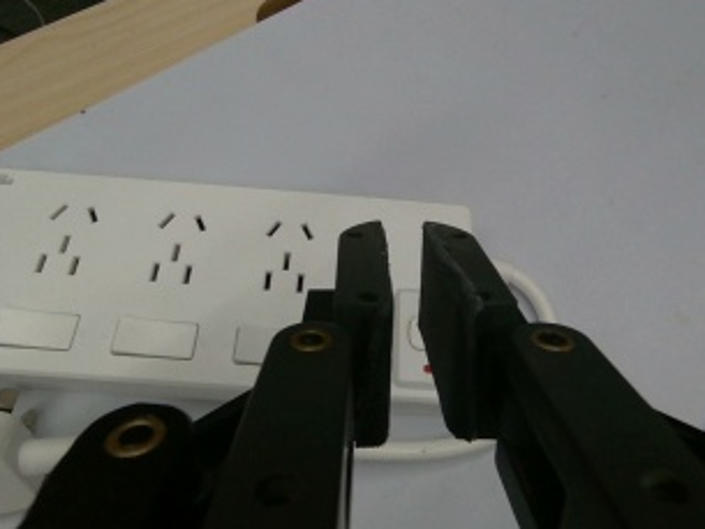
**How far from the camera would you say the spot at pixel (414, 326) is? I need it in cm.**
19.1 cm.

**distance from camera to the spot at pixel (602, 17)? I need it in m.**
0.316 m.

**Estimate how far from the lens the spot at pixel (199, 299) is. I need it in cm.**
19.4 cm.

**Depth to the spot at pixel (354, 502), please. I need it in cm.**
18.5 cm.

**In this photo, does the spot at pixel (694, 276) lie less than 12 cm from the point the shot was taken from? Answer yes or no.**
No.

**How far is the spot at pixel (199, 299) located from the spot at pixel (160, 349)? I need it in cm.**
2.3 cm.

